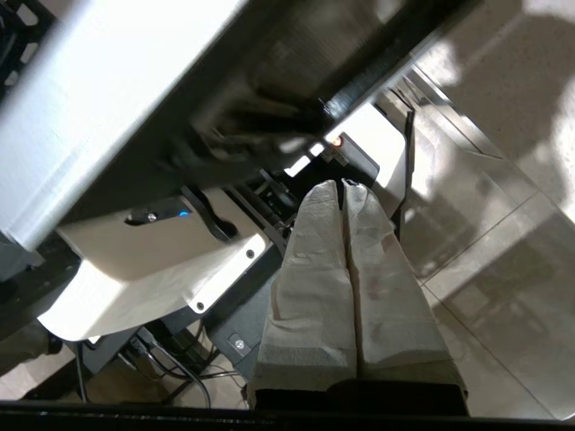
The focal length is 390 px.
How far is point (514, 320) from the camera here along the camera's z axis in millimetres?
1107

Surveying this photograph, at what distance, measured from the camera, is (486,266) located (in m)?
1.10

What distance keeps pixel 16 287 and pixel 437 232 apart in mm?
1099

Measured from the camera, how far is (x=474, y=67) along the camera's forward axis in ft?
1.01

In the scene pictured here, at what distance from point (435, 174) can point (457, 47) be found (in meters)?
0.84

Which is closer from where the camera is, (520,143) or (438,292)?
(520,143)

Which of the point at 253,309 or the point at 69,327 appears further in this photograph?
the point at 253,309

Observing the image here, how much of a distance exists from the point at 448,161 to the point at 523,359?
640 mm

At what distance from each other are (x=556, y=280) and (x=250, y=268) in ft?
3.29

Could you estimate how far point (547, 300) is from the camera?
1061 mm

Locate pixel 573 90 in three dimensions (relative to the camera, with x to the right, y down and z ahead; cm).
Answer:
(22.3, -9.8, 28.8)

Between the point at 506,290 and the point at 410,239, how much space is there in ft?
1.02

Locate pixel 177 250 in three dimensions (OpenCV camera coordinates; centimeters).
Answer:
(-8.1, 2.6, 28.6)

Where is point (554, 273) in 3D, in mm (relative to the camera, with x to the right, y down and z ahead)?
(749, 164, 1041)

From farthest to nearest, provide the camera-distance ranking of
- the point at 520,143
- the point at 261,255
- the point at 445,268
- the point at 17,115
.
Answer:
the point at 445,268 → the point at 261,255 → the point at 520,143 → the point at 17,115

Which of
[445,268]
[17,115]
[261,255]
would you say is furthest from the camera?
[445,268]

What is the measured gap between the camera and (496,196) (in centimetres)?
106.2

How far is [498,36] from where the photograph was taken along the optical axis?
0.30 metres

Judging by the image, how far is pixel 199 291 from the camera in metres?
0.44

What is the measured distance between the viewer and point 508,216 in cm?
105.7

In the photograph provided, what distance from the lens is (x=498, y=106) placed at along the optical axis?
30.8 cm

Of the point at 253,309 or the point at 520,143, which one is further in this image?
the point at 253,309

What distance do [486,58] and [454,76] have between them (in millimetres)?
27
